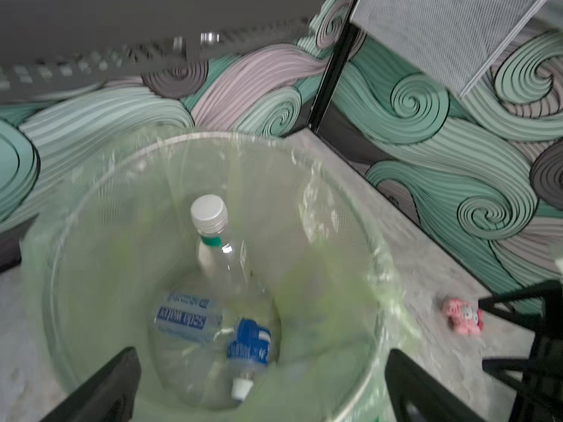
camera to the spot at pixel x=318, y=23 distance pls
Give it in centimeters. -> 57.0 centimeters
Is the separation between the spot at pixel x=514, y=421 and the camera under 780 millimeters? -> yes
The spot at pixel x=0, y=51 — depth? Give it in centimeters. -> 14.8 centimeters
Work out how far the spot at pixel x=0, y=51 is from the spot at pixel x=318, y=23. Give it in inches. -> 22.5 inches
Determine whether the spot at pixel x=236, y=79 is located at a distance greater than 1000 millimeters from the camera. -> no
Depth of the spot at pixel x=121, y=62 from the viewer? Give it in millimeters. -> 207 millimeters
